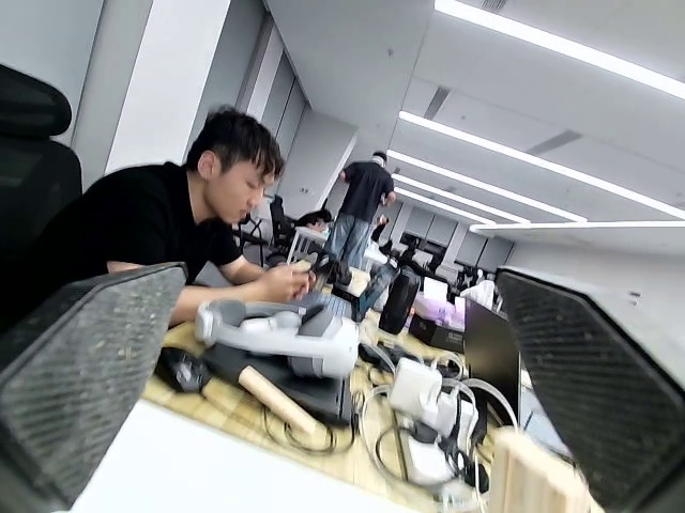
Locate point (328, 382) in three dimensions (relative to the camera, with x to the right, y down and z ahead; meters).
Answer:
(-0.024, 0.209, 0.577)

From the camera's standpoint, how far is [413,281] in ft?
3.64

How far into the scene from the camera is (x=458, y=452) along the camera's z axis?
1.570 ft

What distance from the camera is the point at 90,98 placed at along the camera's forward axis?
1124mm

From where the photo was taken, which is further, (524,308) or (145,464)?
(145,464)

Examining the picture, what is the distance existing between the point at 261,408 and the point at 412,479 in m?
0.23

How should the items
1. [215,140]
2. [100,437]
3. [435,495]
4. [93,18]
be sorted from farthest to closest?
1. [93,18]
2. [215,140]
3. [435,495]
4. [100,437]

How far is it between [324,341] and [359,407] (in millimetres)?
142

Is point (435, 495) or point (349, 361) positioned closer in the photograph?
point (435, 495)

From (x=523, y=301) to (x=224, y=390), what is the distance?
50.4 centimetres

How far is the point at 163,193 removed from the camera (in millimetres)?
727

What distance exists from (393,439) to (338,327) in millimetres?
201

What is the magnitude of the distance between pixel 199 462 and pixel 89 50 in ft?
4.58

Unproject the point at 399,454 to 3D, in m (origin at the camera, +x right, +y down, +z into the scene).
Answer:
(0.089, 0.289, 0.493)

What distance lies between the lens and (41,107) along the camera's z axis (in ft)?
2.62

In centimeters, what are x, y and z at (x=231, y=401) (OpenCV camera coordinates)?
(-16.0, 19.9, 47.4)

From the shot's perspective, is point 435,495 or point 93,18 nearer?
point 435,495

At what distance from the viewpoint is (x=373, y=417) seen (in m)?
0.56

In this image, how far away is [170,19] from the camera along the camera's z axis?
3.859 feet

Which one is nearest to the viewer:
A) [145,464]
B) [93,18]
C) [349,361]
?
[145,464]

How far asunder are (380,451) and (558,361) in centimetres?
49.3

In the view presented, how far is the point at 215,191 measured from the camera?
0.77 m

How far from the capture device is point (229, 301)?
642 mm
